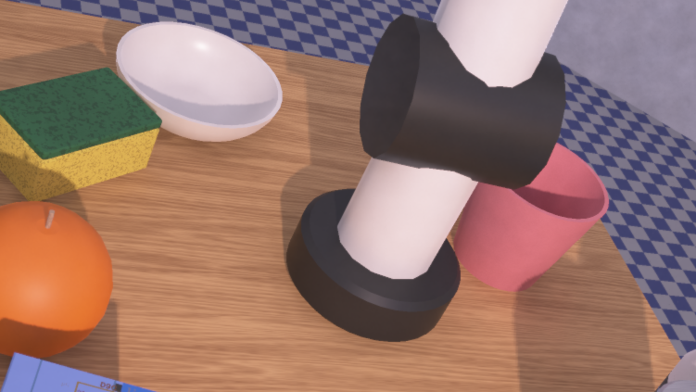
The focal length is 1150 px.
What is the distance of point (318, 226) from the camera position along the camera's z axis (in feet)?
2.277

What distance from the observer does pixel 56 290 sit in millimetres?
541

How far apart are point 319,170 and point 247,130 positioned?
0.233 ft

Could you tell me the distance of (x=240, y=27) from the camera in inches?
97.74

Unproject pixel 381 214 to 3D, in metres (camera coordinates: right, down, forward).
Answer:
(0.019, 0.011, 0.660)

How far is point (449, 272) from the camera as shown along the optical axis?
70.8cm

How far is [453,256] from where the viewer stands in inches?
28.43

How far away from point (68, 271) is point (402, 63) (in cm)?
20.6

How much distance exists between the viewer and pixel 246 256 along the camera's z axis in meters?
0.704

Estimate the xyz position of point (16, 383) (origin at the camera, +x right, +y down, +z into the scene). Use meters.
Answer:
(-0.140, 0.079, 0.483)

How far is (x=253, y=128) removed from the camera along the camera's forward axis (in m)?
0.754

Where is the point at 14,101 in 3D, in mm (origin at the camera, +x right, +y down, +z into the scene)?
(-195, -55, 667)

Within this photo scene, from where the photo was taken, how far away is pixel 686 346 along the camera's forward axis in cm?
220.9

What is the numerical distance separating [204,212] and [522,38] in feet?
0.783

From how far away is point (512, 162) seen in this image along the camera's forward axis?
62.3cm

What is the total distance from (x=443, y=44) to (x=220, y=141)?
0.209 m
